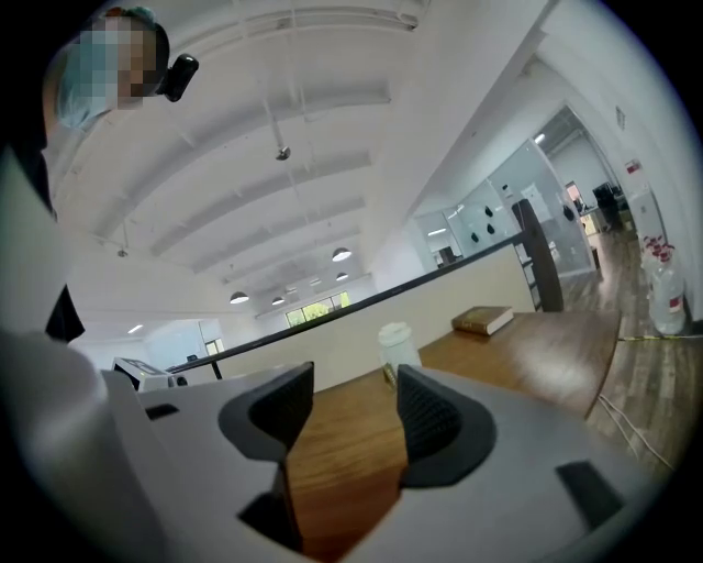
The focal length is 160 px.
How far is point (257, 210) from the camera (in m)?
3.187
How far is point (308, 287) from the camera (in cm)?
601.4
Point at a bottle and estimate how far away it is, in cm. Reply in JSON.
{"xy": [397, 350], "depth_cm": 36.1}
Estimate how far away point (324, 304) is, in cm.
591.2
